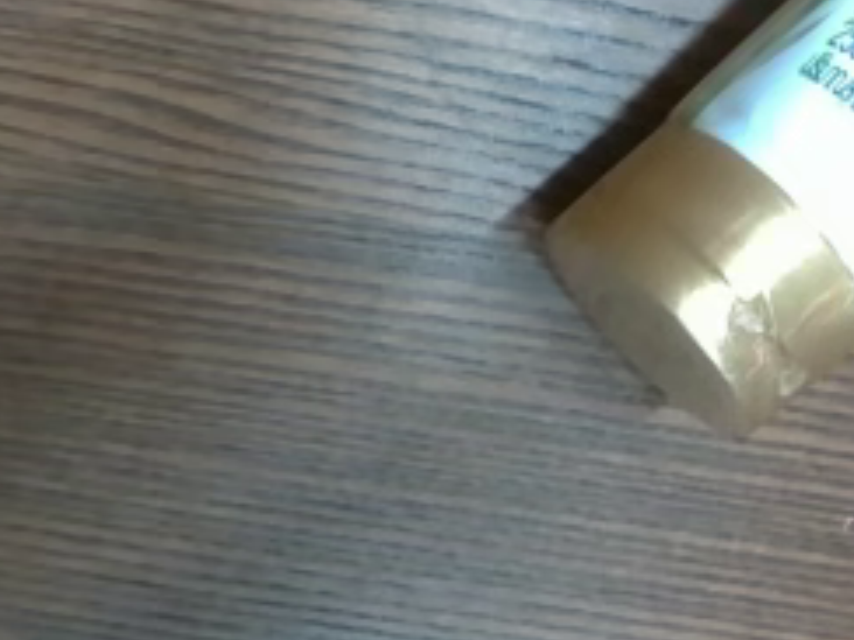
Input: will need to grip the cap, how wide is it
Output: 0.044 m.
